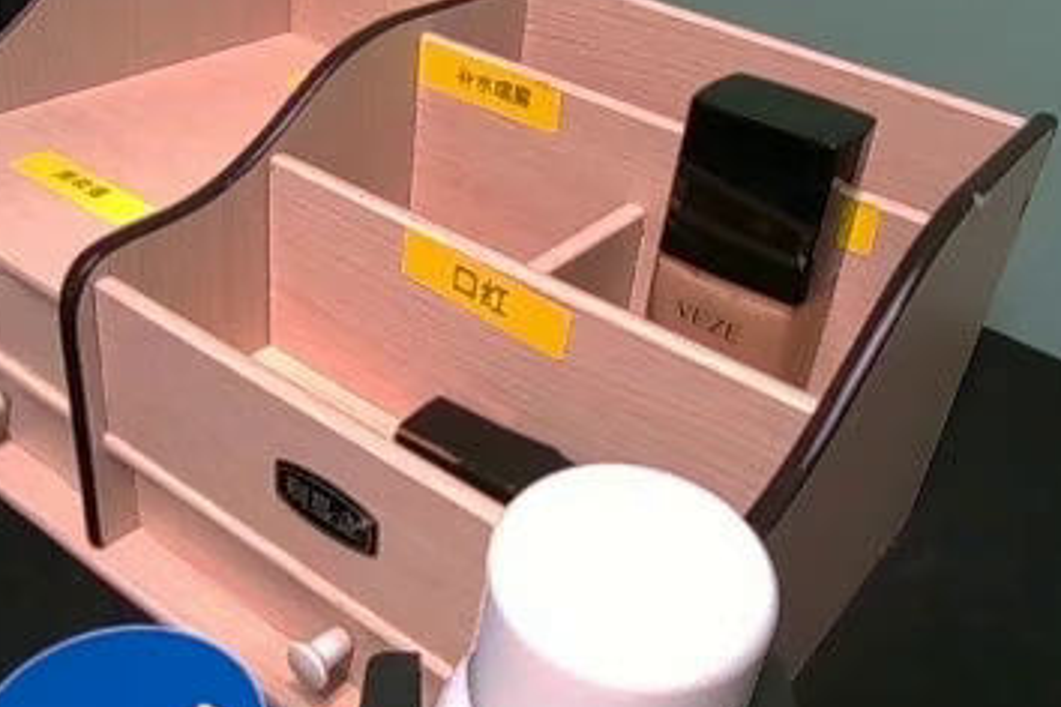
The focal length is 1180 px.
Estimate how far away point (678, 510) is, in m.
0.143
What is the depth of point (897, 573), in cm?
35.3
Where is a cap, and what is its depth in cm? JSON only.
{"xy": [630, 612], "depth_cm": 13.1}
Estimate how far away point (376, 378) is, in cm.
31.5
